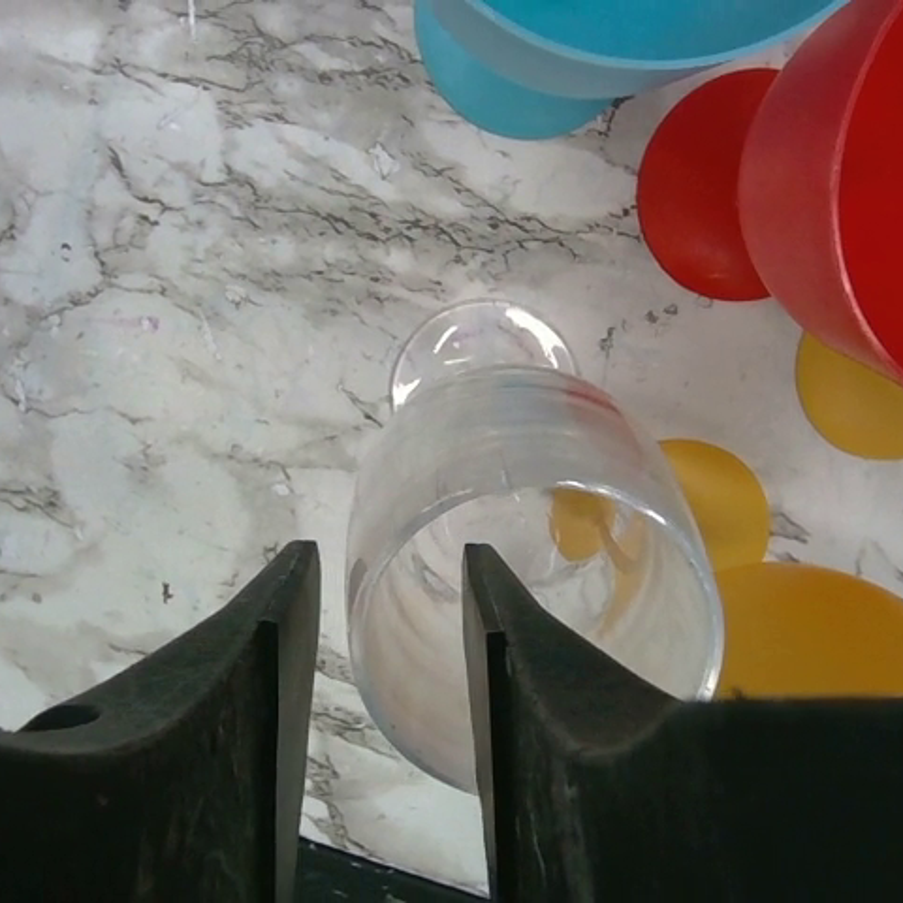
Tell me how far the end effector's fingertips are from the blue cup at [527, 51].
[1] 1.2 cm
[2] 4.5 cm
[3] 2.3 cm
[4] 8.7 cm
[4] 8.7 cm

